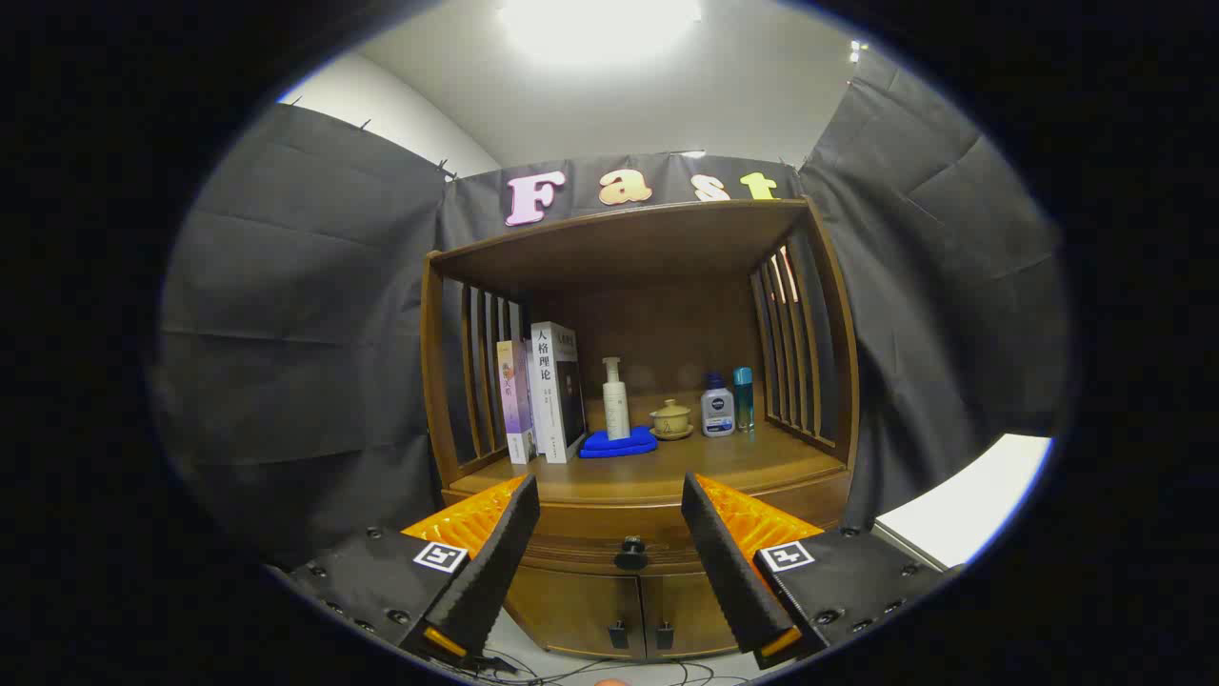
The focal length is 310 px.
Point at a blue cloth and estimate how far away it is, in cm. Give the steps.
Pixel: (636, 444)
Edges: (582, 447), (655, 438)
Size in the image = √((655 - 582)² + (447 - 438)²) = 74 px
Real size ≈ 12.7 cm
Depth = focal length × real size / size in the image = 310 × 12.7 / 74 = 53.2 cm
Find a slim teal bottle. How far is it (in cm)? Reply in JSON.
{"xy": [743, 374], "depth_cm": 55.2}
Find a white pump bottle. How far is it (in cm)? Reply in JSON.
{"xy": [611, 389], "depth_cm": 58.4}
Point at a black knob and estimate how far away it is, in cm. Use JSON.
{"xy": [632, 560], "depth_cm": 29.0}
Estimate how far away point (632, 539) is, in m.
0.310
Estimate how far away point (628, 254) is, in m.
0.487
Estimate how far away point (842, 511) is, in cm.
27.0
